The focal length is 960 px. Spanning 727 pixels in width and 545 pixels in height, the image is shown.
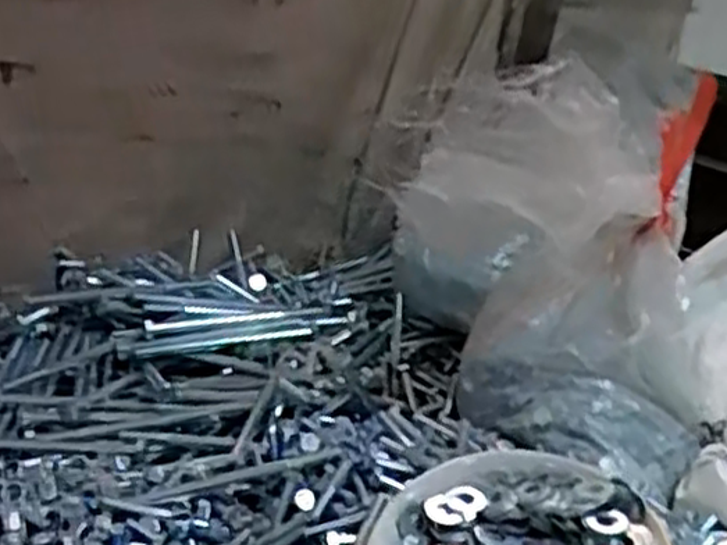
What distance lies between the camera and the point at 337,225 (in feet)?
3.63

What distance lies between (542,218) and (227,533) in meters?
0.30

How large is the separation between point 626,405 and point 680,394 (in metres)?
0.05

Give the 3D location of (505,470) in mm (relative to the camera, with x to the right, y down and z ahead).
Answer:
(72, 101, 489)

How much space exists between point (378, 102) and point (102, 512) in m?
0.63

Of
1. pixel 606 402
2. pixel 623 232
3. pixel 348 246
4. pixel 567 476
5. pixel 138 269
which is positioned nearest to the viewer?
pixel 567 476

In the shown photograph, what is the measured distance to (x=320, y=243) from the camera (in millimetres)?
1120

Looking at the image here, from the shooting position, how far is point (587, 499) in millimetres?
470

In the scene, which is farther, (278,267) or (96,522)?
(278,267)

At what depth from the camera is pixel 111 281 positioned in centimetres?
79.5

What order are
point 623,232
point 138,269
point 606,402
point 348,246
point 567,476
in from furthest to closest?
point 348,246 > point 138,269 > point 623,232 > point 606,402 > point 567,476

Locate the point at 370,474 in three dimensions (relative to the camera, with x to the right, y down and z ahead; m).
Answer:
(0.004, 0.121, 0.571)

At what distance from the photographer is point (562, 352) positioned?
25.82 inches

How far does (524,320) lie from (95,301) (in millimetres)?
350

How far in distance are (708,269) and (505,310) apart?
172 millimetres

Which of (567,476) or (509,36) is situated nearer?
(567,476)

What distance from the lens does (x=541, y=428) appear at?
640mm

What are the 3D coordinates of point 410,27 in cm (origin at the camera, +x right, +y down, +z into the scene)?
(5.8, -30.0, 117.1)

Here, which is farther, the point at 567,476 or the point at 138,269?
the point at 138,269

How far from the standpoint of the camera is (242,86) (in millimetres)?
1009

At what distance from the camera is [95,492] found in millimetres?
588

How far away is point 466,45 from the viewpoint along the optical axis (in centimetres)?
118.4

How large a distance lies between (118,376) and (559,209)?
1.190 feet
